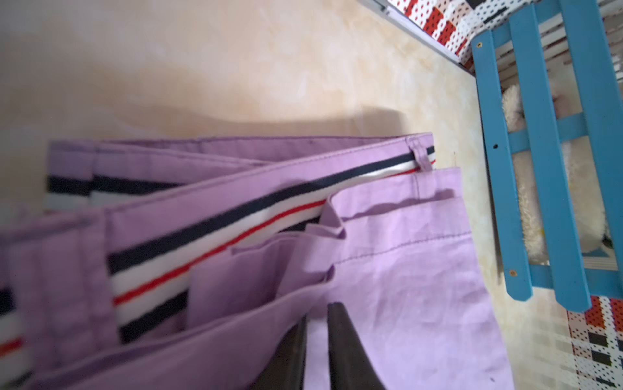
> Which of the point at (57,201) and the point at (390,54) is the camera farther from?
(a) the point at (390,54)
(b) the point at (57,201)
(a)
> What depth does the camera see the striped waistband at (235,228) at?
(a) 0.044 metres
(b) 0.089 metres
(b)
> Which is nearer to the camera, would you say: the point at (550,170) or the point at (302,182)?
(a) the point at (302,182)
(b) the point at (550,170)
(a)
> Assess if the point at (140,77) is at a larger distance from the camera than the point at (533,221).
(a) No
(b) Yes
(a)
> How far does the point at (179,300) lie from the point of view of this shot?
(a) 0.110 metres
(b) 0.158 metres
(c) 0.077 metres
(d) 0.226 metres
(c)
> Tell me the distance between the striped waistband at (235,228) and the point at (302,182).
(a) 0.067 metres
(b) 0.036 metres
(b)
